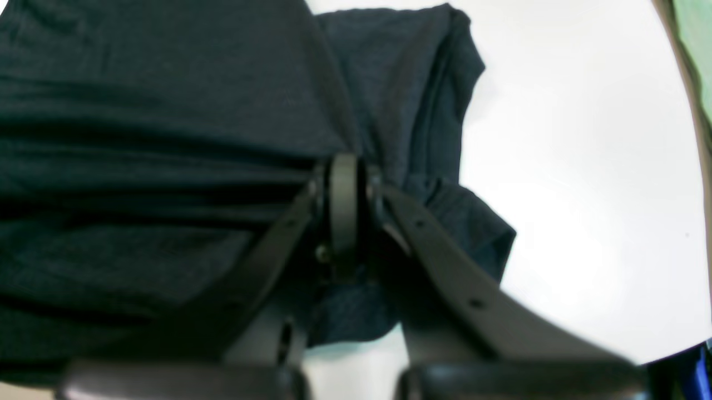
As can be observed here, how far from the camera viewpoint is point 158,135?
5.02 inches

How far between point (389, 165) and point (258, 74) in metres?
0.073

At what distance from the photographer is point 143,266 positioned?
122mm

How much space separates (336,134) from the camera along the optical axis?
12.9 cm

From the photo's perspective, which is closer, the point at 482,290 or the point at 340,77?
the point at 482,290

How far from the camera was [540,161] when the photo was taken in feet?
0.475

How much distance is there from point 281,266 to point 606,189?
15.8 cm

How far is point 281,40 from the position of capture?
139mm

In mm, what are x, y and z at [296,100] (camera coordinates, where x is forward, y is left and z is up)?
(134, 27, 44)

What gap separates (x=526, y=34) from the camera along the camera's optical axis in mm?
156

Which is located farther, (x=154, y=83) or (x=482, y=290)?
(x=154, y=83)

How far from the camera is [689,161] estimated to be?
0.499 ft

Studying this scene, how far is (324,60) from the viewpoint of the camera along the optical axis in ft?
0.439

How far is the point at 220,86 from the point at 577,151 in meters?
0.171

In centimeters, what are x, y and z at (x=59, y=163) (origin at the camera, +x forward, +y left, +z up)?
(12.5, 12.3, 1.5)

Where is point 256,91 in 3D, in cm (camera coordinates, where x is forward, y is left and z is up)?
(13.6, 4.5, 4.9)

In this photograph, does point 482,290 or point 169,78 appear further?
point 169,78

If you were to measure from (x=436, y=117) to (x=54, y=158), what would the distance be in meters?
0.163

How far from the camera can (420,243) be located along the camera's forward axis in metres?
0.076

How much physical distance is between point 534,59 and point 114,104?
0.649 ft

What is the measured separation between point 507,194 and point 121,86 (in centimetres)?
17.8
